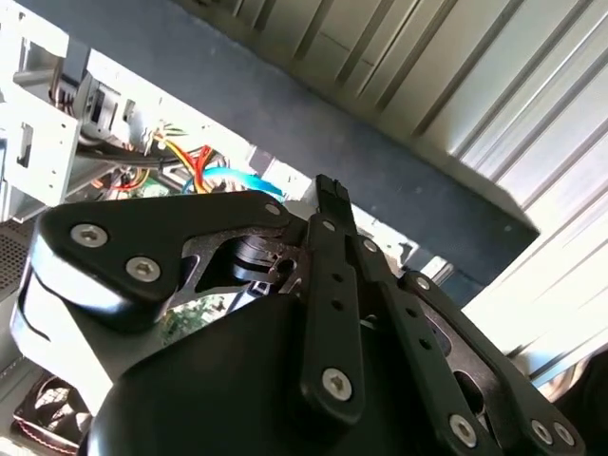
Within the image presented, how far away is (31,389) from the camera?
1.244ft

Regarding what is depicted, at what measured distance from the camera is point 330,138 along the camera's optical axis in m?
0.160

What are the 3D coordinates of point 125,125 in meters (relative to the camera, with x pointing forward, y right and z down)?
(0.298, -0.141, -0.080)

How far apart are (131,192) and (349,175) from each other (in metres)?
0.287

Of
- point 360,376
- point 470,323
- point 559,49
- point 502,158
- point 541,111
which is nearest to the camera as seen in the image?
point 360,376

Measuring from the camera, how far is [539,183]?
0.326 metres

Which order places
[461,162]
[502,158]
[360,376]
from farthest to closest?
[502,158]
[461,162]
[360,376]

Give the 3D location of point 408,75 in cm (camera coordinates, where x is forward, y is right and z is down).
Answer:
(30.3, 8.6, -12.2)

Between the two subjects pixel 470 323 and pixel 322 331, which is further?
pixel 470 323

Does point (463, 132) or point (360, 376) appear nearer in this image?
point (360, 376)

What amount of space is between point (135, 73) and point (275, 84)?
0.062m

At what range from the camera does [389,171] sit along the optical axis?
163 millimetres

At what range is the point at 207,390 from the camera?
6.1 centimetres

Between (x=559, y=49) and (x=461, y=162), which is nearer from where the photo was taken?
(x=461, y=162)

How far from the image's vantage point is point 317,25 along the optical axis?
0.297 metres

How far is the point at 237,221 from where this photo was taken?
0.101 meters

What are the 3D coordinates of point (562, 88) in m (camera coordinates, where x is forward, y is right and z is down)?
(0.289, 0.203, -0.107)

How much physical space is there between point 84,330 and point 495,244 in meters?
0.164

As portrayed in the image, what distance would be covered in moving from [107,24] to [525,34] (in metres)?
0.282

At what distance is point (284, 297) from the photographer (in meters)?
0.089

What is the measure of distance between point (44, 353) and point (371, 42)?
299 millimetres

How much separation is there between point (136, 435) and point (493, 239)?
16.3 centimetres

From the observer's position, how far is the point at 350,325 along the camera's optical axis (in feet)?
0.261
